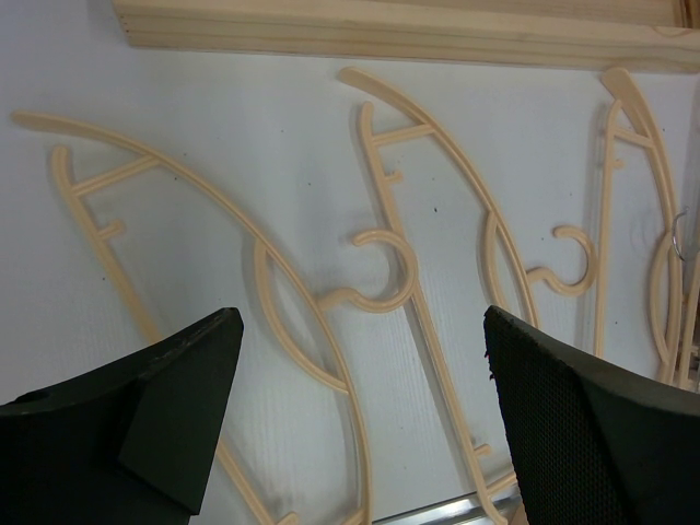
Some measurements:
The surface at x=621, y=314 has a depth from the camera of 41 cm.
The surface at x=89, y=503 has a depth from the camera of 7 cm.
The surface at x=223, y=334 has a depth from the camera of 13 cm.
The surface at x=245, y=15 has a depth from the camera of 29 cm.
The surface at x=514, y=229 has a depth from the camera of 39 cm.
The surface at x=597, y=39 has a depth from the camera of 37 cm.
